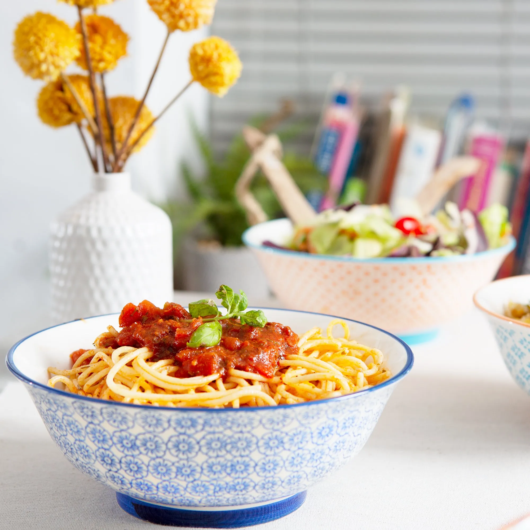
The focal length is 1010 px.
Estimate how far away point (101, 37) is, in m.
0.756
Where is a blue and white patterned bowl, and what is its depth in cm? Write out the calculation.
Pixel: (204, 439)
Opposite edges: (45, 423), (366, 439)
Size in pixels = sqrt((366 - 45)^2 + (439 - 423)^2) = 321 px
Physical size ≈ 16.9 cm
Distance = focal length * physical size / size in pixels = 1010 * 16.9 / 321 = 53.2 cm
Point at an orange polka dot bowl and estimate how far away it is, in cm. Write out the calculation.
Pixel: (374, 282)
Opposite edges: (261, 267), (471, 295)
Size in pixels = sqrt((471 - 261)^2 + (295 - 267)^2) = 212 px
Physical size ≈ 17.6 cm
Distance = focal length * physical size / size in pixels = 1010 * 17.6 / 212 = 83.8 cm
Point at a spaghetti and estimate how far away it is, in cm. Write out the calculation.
Pixel: (230, 388)
Opposite edges: (50, 380), (387, 370)
Size in pixels = sqrt((387 - 50)^2 + (380 - 370)^2) = 337 px
Physical size ≈ 19.7 cm
Distance = focal length * physical size / size in pixels = 1010 * 19.7 / 337 = 59.0 cm
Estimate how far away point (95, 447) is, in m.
0.532
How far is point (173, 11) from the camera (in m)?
0.720
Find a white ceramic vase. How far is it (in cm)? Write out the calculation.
Pixel: (109, 251)
Opposite edges: (71, 319), (138, 195)
Size in pixels = sqrt((138 - 71)^2 + (319 - 195)^2) = 141 px
Physical size ≈ 11.0 cm
Distance = focal length * physical size / size in pixels = 1010 * 11.0 / 141 = 78.8 cm
